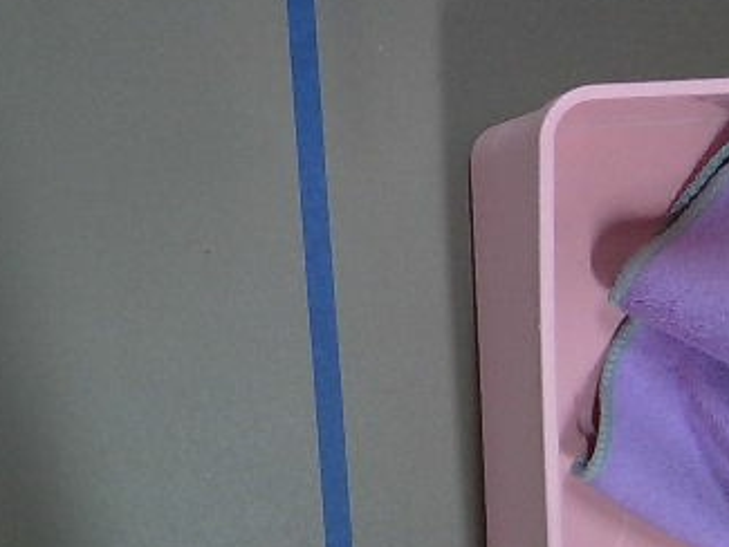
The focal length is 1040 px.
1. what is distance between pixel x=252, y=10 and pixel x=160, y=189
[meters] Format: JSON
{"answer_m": 0.072}
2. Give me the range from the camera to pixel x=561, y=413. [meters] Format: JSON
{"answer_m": 0.401}
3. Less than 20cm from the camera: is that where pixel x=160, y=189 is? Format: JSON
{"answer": false}
